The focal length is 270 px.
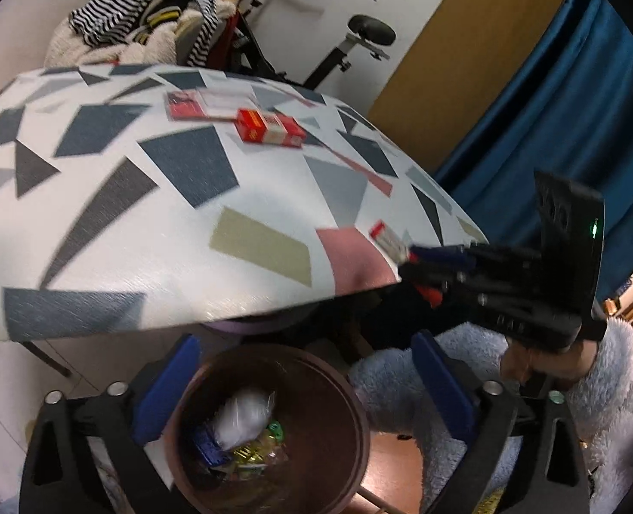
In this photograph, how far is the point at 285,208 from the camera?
25.4cm

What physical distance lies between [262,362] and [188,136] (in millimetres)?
308

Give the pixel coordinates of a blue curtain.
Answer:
[564,122]

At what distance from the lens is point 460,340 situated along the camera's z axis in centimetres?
32.2

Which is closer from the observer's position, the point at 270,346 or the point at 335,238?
the point at 335,238

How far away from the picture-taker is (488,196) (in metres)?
0.484

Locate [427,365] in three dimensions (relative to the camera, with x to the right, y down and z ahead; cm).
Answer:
(4.6, 4.5, 9.7)

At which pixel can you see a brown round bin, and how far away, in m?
(349, 406), 0.323 m

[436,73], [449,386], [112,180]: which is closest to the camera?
[449,386]

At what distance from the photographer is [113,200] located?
16.6cm

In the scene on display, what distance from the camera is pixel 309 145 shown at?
371mm

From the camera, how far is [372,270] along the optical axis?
262mm

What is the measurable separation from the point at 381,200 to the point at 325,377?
0.256m

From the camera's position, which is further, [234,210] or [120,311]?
[234,210]

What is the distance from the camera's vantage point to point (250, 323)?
492 millimetres

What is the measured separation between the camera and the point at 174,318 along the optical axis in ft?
0.490

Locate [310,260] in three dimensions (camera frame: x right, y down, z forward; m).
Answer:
(-0.005, 0.003, 0.227)

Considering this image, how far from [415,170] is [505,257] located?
40.7 centimetres

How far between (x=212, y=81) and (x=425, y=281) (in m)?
0.516
